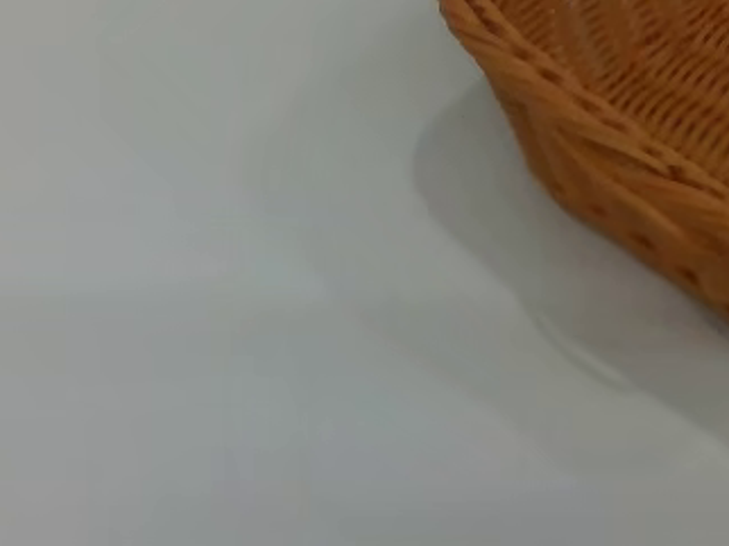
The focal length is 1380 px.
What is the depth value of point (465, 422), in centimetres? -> 43
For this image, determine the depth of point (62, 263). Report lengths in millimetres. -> 476
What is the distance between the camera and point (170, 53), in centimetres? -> 52
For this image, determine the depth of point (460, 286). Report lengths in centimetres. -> 45
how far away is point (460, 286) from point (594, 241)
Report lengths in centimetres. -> 5
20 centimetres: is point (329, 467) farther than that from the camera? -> Yep
